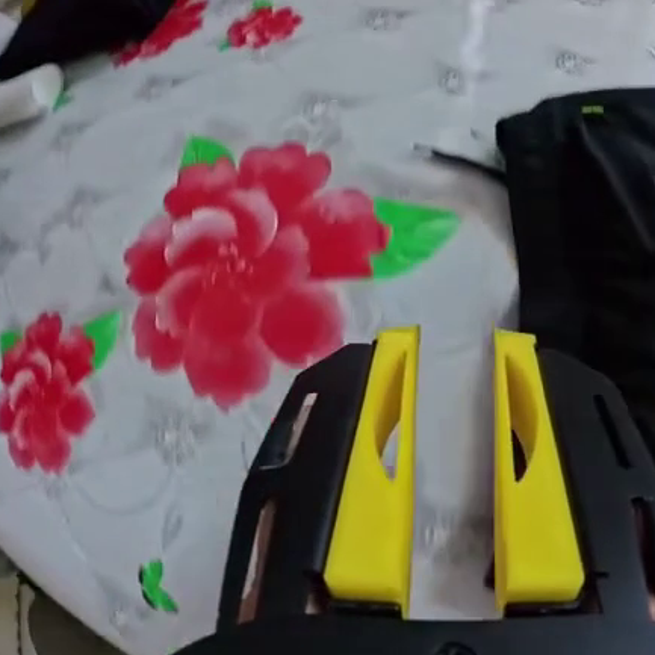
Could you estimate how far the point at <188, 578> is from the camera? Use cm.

I'd say 24.2 cm.

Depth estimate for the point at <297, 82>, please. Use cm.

Estimated at 33.8 cm.

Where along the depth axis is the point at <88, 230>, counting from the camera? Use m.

Its depth is about 0.343 m.

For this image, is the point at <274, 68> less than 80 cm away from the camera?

Yes.

